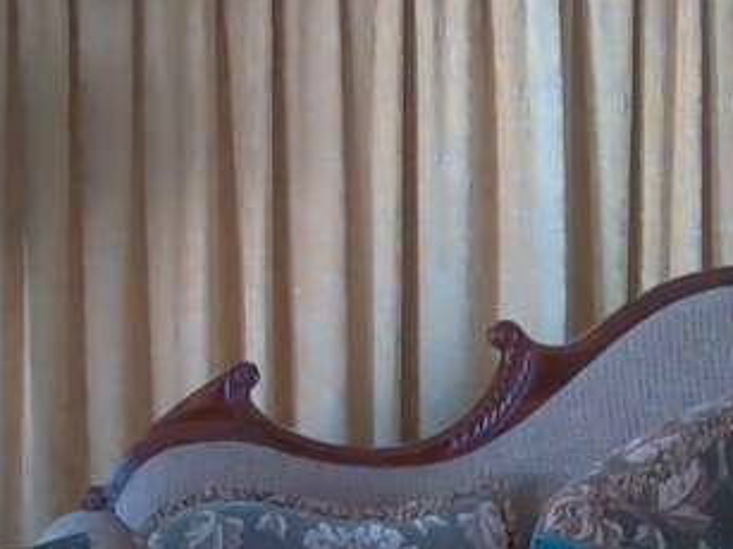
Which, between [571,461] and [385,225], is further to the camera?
[385,225]

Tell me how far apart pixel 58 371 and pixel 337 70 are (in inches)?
43.07

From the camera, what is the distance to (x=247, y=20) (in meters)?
2.488

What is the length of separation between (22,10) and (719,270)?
181.3 centimetres

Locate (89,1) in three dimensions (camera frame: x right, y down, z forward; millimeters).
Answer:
(-728, -717, 2445)

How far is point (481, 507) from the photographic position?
1783 mm

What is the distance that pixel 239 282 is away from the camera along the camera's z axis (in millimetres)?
2498

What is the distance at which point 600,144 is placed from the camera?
8.520ft

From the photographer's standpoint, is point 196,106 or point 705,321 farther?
point 196,106

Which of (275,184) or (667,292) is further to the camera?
(275,184)

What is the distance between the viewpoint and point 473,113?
8.319ft

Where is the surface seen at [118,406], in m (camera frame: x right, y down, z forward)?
(-0.671, 0.358, 2.470)

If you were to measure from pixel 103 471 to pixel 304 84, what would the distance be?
1162mm

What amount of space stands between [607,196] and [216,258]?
105.7 cm

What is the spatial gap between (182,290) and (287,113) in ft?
1.781

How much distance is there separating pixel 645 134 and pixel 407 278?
2.455 feet

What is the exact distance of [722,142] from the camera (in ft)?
8.697

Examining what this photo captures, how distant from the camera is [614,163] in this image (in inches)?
102.56

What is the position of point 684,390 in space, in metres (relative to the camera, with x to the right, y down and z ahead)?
(0.634, 0.236, 1.954)

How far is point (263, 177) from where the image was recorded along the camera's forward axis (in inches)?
98.13

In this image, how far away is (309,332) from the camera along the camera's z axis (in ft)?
8.220
